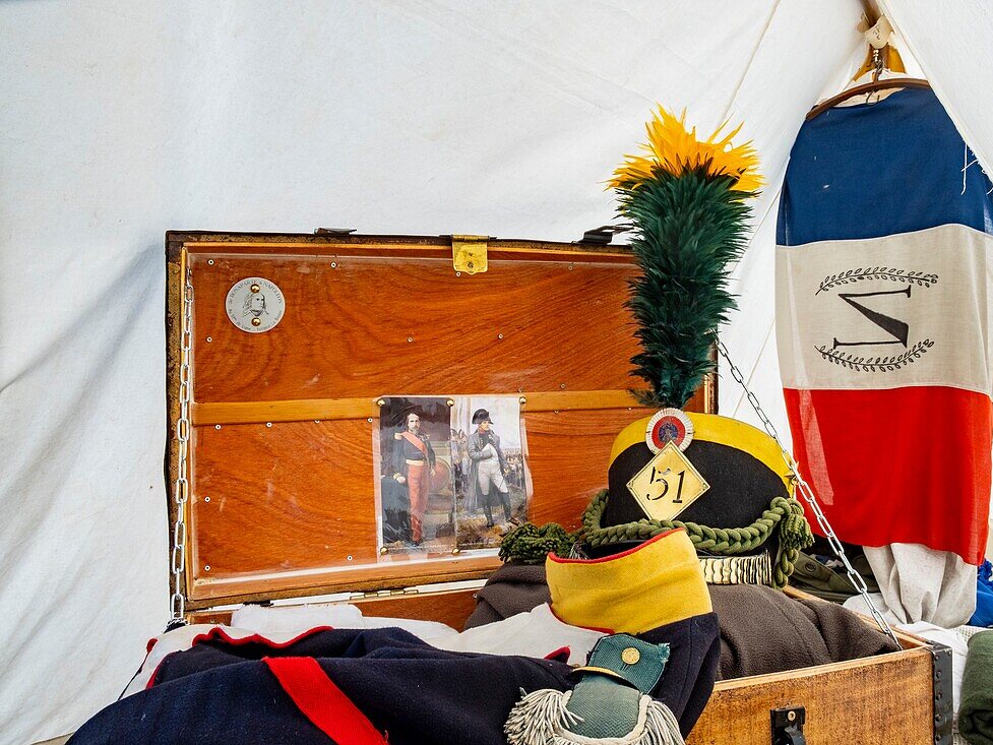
(1) Between the photograph in lid at x=489, y=469 and the brown blanket at x=741, y=624, who has larger size in reality?
Solution: Probably the brown blanket.
(2) At what distance from the camera does the brown blanket at x=741, y=624 appear? No need to be exact.
Solution: Roughly 4 feet.
(3) Quick check: the photograph in lid at x=489, y=469 wider than 0.5 feet? True or false?
Solution: False.
(4) Need the closer of the photograph in lid at x=489, y=469 and the braided cord at x=712, y=537 to the camera.
Solution: Should be the braided cord.
